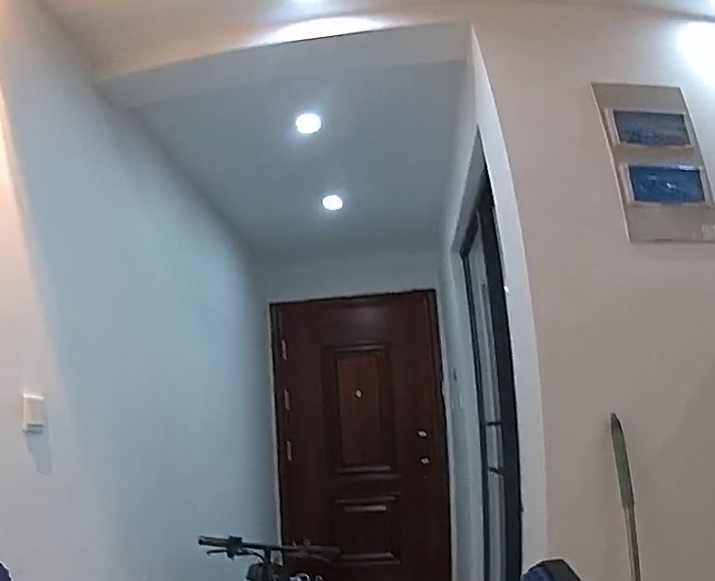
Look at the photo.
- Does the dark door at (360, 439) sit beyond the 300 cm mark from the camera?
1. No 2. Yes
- 2
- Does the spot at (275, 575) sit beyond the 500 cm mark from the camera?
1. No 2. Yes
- 1
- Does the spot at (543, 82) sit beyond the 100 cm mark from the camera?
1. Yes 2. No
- 1
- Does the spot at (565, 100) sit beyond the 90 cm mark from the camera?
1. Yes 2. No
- 1
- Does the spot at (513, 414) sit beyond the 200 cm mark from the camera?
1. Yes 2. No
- 1
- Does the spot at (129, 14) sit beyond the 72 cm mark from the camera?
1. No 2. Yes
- 2
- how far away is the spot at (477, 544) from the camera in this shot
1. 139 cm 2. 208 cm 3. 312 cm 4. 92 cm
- 3
